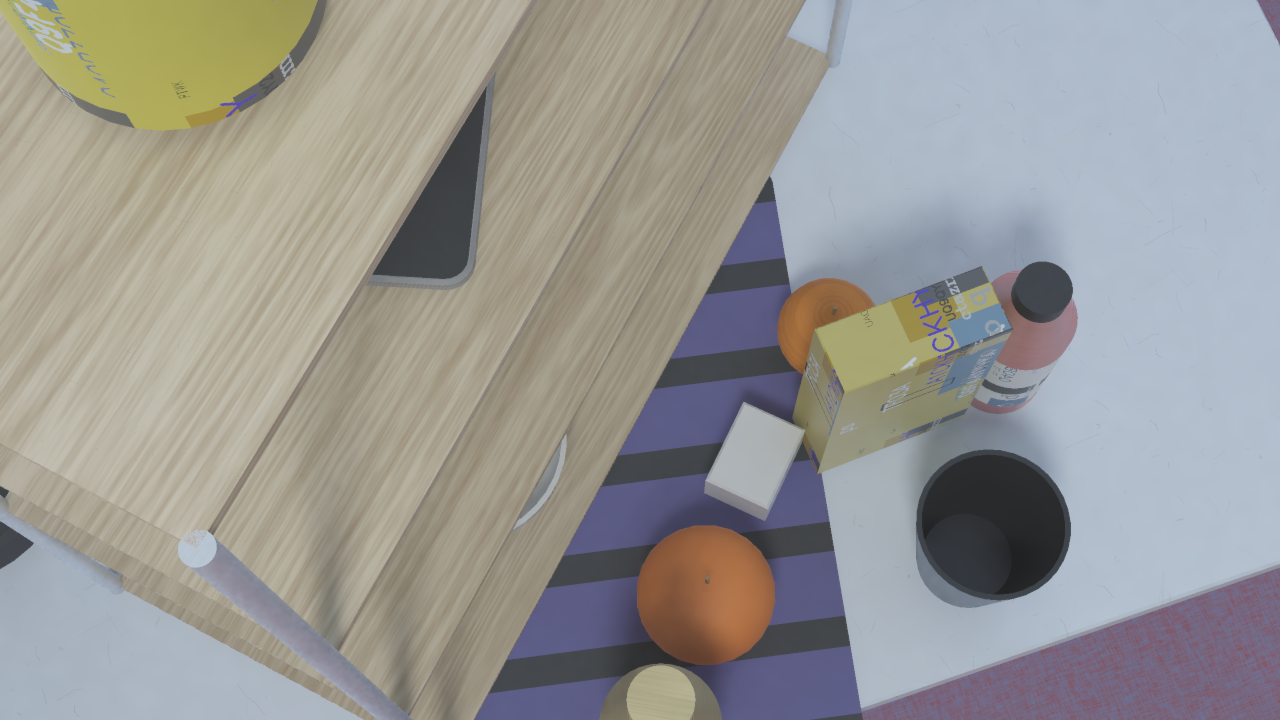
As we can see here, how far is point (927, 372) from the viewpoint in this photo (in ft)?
2.981

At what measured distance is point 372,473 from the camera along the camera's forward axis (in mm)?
646

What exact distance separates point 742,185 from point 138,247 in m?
0.653

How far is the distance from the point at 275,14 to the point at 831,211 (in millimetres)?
669

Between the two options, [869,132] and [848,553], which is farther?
[869,132]

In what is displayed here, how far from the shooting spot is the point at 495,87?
69.6 cm

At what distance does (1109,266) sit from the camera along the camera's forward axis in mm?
1076

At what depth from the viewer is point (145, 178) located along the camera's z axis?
480 mm

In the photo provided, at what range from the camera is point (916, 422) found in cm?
100.7

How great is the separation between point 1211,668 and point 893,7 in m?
0.807

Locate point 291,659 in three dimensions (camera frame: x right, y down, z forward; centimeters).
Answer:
(-16.1, 13.9, 81.2)

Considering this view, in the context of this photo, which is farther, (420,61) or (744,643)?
(744,643)

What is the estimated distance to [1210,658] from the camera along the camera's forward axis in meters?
1.638

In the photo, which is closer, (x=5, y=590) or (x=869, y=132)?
(x=5, y=590)

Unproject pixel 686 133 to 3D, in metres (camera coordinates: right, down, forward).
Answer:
(0.024, -0.115, 0.895)

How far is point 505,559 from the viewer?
1017mm

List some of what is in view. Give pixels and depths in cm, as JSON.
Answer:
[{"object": "cup", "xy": [990, 529], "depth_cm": 102.1}, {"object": "bottle", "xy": [1032, 337], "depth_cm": 94.2}]

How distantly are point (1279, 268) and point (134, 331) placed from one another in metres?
0.806
